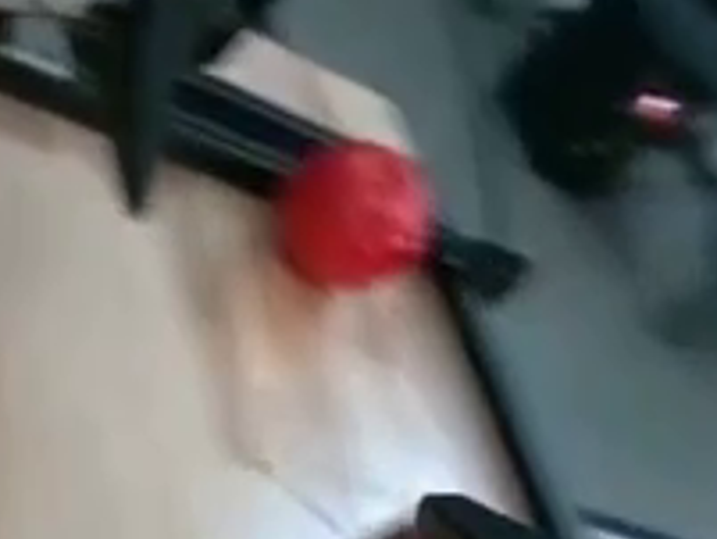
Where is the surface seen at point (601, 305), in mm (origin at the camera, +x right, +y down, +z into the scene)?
(620, 103, 3333)

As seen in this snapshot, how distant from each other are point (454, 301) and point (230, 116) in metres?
0.180

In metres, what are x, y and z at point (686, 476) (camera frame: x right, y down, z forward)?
(0.757, 0.499, 2.983)

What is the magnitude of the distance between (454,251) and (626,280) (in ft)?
9.591

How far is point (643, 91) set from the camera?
362.2 centimetres

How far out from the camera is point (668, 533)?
272.9cm

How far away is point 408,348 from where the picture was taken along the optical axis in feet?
2.244

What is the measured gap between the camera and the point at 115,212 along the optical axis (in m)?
0.574

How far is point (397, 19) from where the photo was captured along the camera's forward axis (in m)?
3.834

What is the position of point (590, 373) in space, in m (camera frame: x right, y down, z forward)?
(0.541, 0.258, 3.018)

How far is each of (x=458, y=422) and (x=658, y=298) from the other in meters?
3.066

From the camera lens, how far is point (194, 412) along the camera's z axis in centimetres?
51.5

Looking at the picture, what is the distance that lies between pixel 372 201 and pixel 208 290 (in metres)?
0.100

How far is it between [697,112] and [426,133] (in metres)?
0.853

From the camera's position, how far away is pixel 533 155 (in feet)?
12.311

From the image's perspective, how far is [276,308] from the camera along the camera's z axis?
0.617 m

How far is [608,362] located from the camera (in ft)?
10.276

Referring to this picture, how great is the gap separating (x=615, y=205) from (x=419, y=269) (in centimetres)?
320.8
